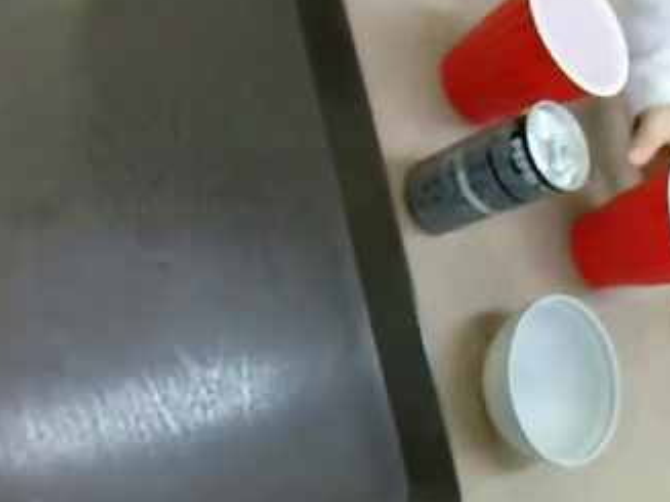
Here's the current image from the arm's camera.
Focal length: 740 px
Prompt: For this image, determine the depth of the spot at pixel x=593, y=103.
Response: About 62.9 cm from the camera.

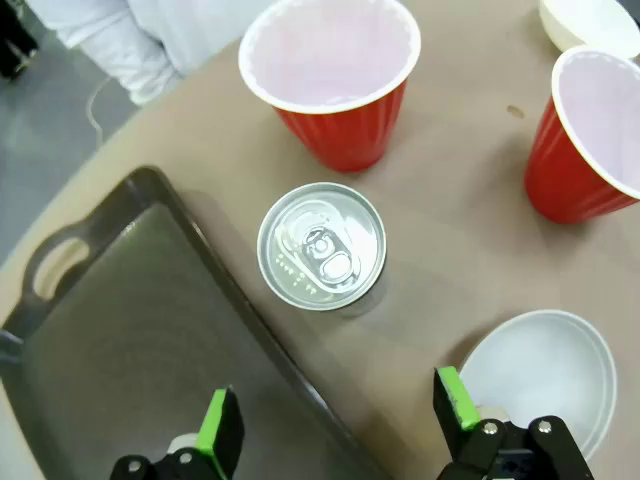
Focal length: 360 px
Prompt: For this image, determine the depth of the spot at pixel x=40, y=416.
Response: About 23.0 cm from the camera.

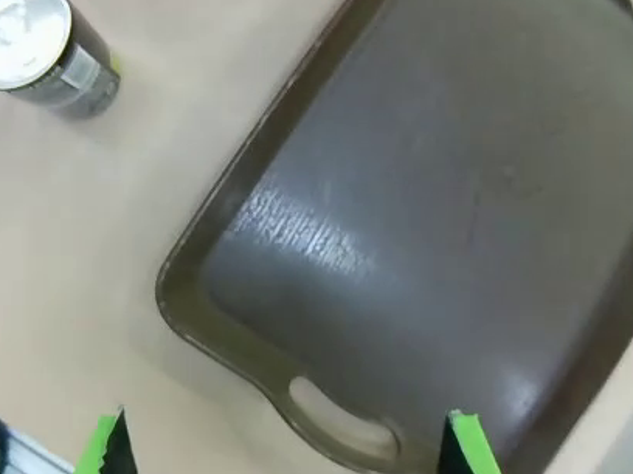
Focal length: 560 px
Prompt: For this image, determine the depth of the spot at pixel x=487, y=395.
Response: About 36.1 cm from the camera.

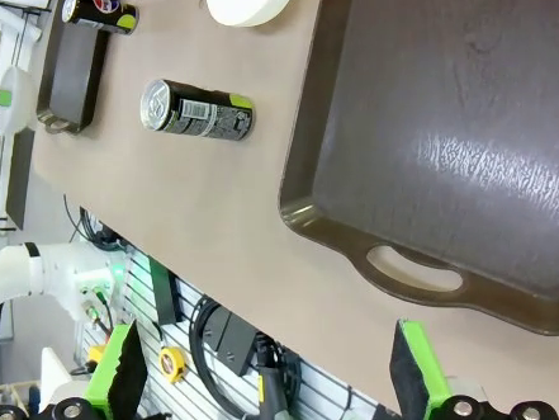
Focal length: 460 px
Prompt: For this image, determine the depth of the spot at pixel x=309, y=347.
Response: About 44.3 cm from the camera.

